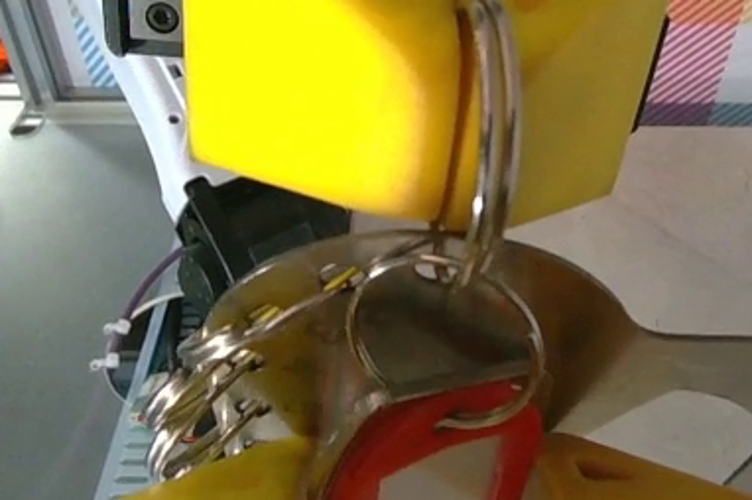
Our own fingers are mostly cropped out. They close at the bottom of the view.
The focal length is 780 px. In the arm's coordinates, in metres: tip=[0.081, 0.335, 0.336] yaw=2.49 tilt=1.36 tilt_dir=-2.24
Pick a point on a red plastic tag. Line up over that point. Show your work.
Red plastic tag: pixel (426, 493)
Where the gripper would land: (420, 479)
Error right in the image ≈ 0.000 m
Error up in the image ≈ -0.002 m
Image right, in the arm's axes = (cos(yaw), sin(yaw)) = (cos(2.49), sin(2.49)) = (-0.795, 0.606)
Image up, in the arm's axes = (-sin(yaw), cos(yaw)) = (-0.606, -0.795)
Move = error right × image right + error up × image up = 0.000 × (-0.795, 0.606) + (-0.002) × (-0.606, -0.795) = (0.001, 0.002) m
Target = tip + move = (0.081, 0.335) + (0.001, 0.002) = (0.082, 0.337) m
Distance to move = √(0.001² + 0.002²) = 0.002 m
Lined up already (within 0.02 m)? 0.002 < 0.02, so yes
